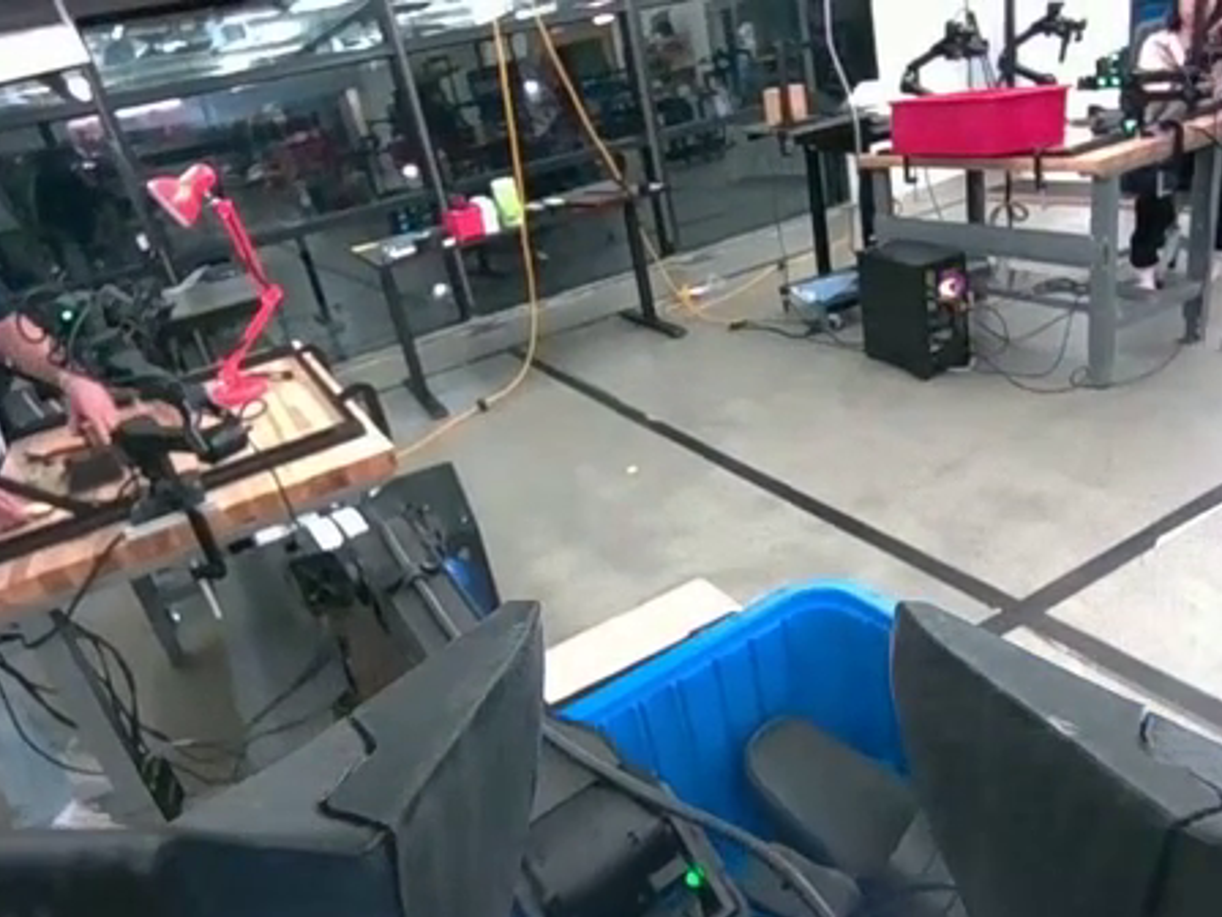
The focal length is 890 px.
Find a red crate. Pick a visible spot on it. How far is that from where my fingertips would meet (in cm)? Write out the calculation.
Where the fingertips would meet: pixel (741, 634), depth ≈ 10.9 cm
Red crate: pixel (991, 121), depth ≈ 325.3 cm
Forward = object depth − fingertip depth = 325.3 − 10.9 = 314.4 cm
Right of the fingertips ≈ 123.0 cm
Down from the fingertips ≈ -135.1 cm
Straight-line distance = √(forward² + right² + down²) = √(314.4² + 123.0² + (-135.1)²) = 363.6 cm
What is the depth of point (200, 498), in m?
1.58
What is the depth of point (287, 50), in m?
4.68
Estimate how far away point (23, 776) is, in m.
1.77
